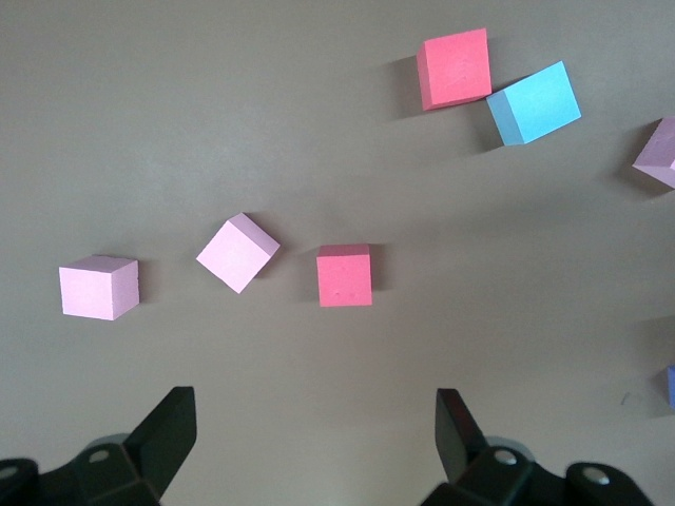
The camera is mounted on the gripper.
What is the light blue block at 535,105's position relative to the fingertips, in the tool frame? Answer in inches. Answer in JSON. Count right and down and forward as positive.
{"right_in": 8.1, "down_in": -7.6, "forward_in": 10.3}
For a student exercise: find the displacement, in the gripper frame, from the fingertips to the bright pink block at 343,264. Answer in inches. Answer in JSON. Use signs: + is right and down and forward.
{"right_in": 0.5, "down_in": -1.1, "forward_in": 11.8}
